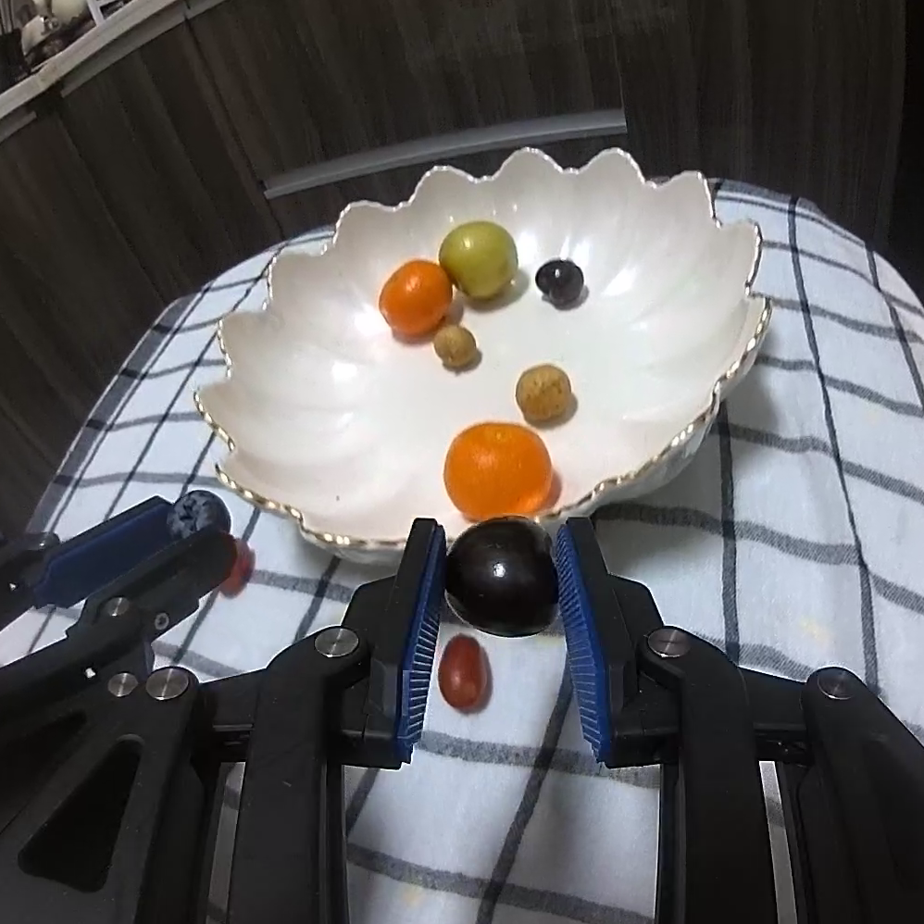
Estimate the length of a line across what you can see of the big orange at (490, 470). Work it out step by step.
Actual size ≈ 4.3 cm
Edge pixels: (442, 475), (551, 464)
Size in pixels = √((551 - 442)² + (475 - 464)²) = 110 px
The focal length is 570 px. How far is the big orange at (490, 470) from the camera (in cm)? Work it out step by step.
Distance from the camera = focal length · actual size / size in pixels = 570 · 4.3 / 110 = 22.3 cm
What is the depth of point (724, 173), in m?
0.73
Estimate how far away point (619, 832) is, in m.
0.14
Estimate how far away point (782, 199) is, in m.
0.37
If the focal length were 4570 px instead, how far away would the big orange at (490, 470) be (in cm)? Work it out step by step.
Distance from the camera = focal length · actual size / size in pixels = 4570 · 4.3 / 110 = 178.6 cm
